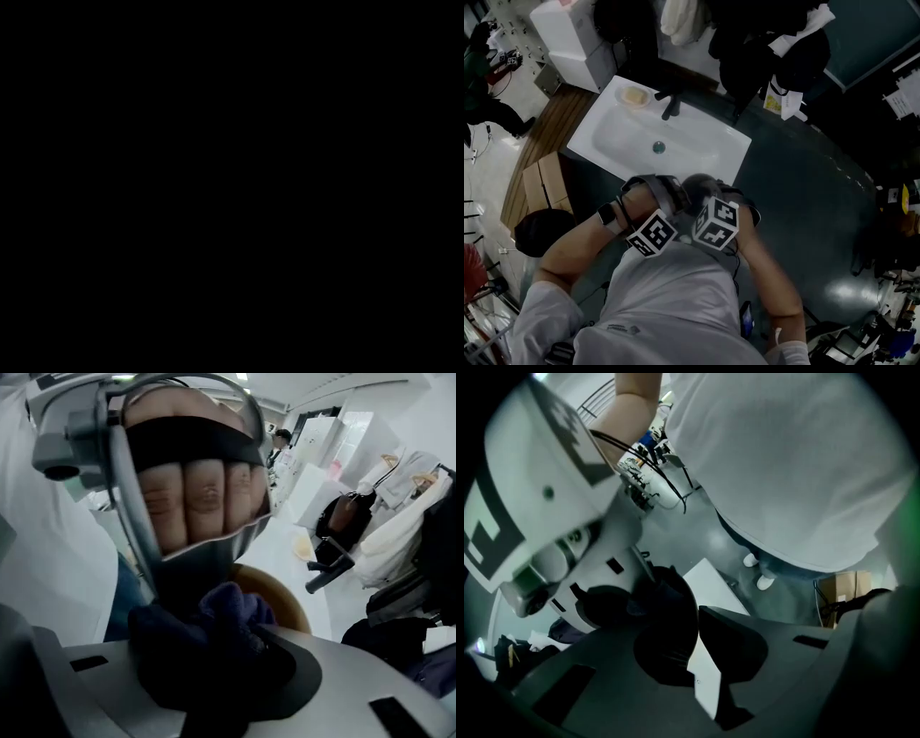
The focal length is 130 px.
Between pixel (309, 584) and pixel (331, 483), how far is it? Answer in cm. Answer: 94.3
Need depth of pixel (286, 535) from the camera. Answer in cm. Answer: 54.9
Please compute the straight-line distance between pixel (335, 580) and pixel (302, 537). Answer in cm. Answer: 85.4
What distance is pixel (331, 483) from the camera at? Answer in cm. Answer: 80.4
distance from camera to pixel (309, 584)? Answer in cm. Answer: 38.9
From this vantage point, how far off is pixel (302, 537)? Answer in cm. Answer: 54.0
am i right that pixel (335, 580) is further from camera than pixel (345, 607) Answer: Yes.
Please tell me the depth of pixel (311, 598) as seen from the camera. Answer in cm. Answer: 37.8
